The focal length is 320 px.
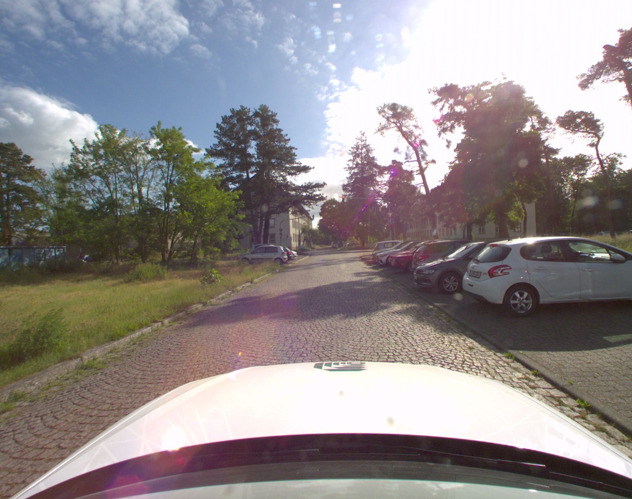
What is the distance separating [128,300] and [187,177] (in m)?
17.3

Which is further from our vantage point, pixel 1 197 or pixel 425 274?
pixel 1 197

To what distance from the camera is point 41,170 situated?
5631cm

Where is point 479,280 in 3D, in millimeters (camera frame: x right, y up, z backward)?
(3389, -630, -6305)

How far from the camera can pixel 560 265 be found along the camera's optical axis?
5777 mm

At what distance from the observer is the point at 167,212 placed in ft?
70.8

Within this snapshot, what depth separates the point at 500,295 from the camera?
5.88m

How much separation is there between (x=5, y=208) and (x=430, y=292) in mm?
62973

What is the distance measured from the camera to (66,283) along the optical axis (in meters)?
15.4

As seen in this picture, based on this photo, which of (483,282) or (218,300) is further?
(218,300)

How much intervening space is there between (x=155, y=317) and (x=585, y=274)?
28.5ft

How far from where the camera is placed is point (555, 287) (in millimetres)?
5788

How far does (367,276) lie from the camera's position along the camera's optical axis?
13.7 metres

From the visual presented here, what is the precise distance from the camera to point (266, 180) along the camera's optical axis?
40509 mm

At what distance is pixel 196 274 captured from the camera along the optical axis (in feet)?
55.2

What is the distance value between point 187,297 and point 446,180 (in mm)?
23564

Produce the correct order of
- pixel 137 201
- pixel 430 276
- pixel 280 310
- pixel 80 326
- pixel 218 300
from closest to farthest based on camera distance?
1. pixel 80 326
2. pixel 280 310
3. pixel 430 276
4. pixel 218 300
5. pixel 137 201

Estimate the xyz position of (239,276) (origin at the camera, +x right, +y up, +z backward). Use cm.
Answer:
(-335, -118, -1441)

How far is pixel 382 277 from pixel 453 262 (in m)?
5.02

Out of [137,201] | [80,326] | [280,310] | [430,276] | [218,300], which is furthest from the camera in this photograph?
[137,201]

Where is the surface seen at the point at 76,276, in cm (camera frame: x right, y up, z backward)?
(-1315, -143, -1843)

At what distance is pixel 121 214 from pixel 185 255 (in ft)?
22.1

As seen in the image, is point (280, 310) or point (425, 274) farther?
point (425, 274)
